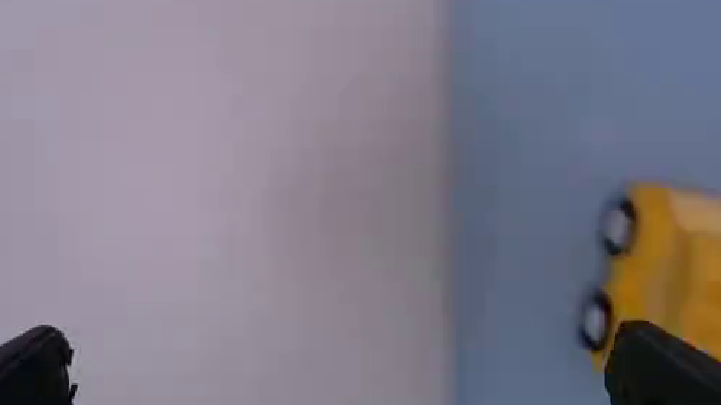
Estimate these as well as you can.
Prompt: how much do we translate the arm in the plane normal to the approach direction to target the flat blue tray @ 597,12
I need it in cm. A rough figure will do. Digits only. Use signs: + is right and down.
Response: [14, -1]

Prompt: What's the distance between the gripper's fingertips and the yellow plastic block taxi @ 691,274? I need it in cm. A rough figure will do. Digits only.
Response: 22

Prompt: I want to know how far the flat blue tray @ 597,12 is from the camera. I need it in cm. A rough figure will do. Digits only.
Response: 30

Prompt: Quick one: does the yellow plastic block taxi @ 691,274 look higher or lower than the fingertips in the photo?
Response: higher

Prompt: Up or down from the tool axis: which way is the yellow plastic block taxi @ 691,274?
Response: down

